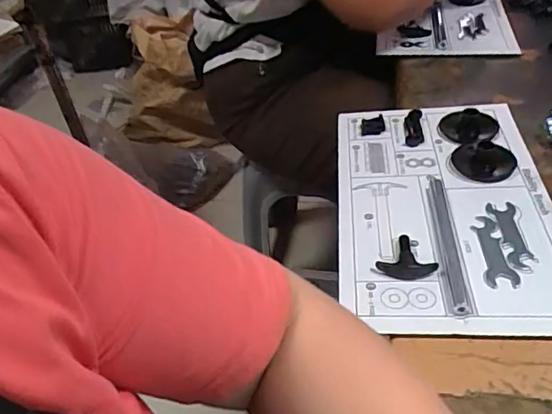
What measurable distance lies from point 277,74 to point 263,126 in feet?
0.362

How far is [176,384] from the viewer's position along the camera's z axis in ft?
0.864

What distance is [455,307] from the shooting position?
461mm

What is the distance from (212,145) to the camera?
2093 mm

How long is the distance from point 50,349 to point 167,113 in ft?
6.920

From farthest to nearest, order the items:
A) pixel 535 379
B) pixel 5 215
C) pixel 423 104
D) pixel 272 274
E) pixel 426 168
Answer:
1. pixel 423 104
2. pixel 426 168
3. pixel 535 379
4. pixel 272 274
5. pixel 5 215

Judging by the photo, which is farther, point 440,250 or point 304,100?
point 304,100

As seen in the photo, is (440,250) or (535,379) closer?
(535,379)

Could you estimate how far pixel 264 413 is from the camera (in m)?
0.294

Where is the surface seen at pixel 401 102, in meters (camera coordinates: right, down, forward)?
(0.183, -0.153, 0.753)

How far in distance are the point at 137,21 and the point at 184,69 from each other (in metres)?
0.429

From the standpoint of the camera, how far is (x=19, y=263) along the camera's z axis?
0.179 m

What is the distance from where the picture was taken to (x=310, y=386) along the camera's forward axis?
272 mm

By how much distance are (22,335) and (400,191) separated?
1.606ft

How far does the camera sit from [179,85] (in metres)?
2.047

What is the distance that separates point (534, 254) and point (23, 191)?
1.542ft

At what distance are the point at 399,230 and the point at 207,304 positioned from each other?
1.080 ft

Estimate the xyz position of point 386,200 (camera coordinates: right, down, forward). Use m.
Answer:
(0.126, -0.008, 0.590)

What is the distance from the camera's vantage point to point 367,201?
589mm

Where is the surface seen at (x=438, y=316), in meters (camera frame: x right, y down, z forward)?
(0.145, 0.097, 0.460)

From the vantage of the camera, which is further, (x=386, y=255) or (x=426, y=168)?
(x=426, y=168)

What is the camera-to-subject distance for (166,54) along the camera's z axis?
6.212 feet

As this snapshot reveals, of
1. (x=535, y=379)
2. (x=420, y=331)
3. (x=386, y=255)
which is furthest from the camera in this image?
(x=386, y=255)
